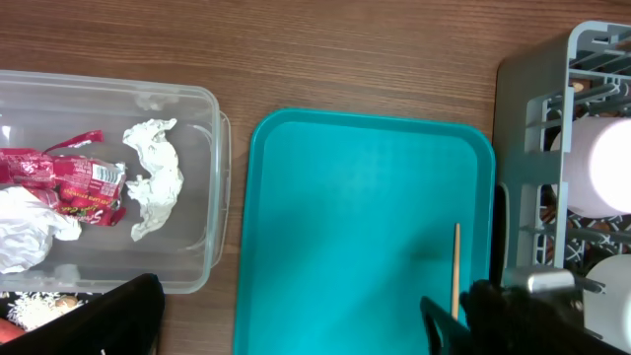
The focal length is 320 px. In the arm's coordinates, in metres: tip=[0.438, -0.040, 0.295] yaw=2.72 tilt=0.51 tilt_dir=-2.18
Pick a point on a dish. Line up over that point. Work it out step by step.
Dish: at (602, 169)
Where the gripper would land: (290, 217)
Error right in the image ≈ 0.317 m
Error up in the image ≈ 0.057 m
Image right, in the arm's axes = (cos(yaw), sin(yaw)) = (cos(2.72), sin(2.72)) = (-0.912, 0.409)
Image up, in the arm's axes = (-sin(yaw), cos(yaw)) = (-0.409, -0.912)
Move = error right × image right + error up × image up = 0.317 × (-0.912, 0.409) + 0.057 × (-0.409, -0.912) = (-0.312, 0.078) m
Target = tip + move = (0.438, -0.040) + (-0.312, 0.078) = (0.126, 0.038) m
Distance to move = √((-0.312)² + 0.078²) = 0.322 m
Lined up already (within 0.02 m)? 0.322 ≥ 0.02, so no
